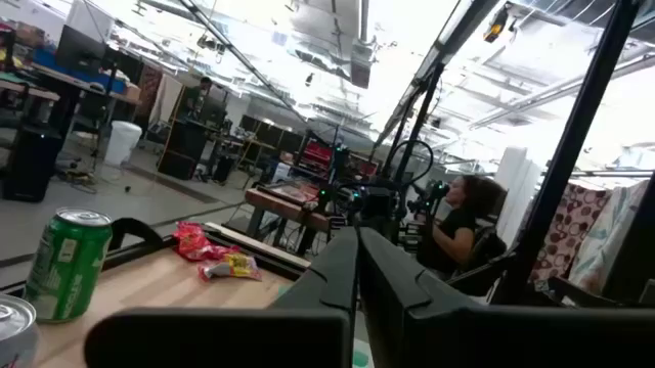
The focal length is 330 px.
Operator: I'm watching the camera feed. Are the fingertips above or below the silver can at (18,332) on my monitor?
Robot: above
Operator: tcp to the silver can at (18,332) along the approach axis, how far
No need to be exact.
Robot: 6 cm
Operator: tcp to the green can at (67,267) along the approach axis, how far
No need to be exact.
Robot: 21 cm
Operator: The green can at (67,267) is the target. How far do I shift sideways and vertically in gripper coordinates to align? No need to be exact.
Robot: left: 30 cm, down: 15 cm
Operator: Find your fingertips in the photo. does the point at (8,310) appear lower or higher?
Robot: lower
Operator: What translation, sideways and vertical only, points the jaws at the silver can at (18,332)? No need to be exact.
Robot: left: 20 cm, down: 9 cm
